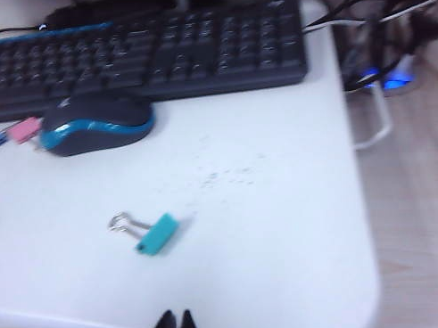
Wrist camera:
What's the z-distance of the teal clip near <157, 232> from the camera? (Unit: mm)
245 mm or so.

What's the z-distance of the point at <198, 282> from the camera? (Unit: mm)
227 mm or so.

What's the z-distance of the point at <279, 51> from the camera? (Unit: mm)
366 mm or so.

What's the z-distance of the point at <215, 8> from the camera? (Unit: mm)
442 mm or so.

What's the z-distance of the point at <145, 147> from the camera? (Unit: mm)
333 mm or so.

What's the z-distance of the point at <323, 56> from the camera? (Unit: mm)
391 mm or so.

